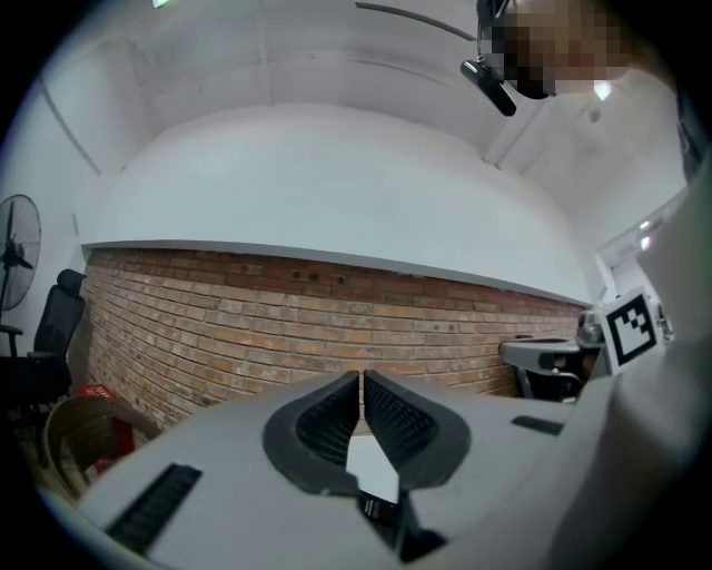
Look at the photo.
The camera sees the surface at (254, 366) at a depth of 0.535 meters.
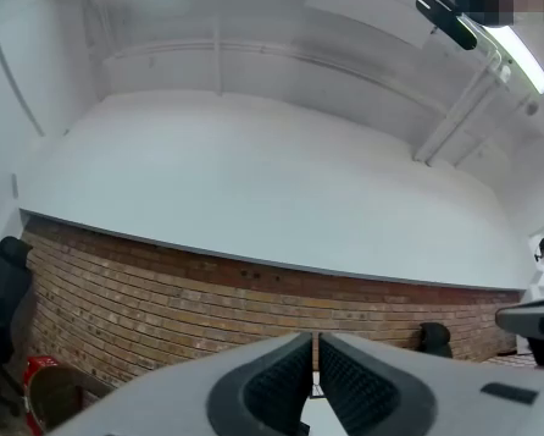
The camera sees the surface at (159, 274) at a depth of 0.976 meters.
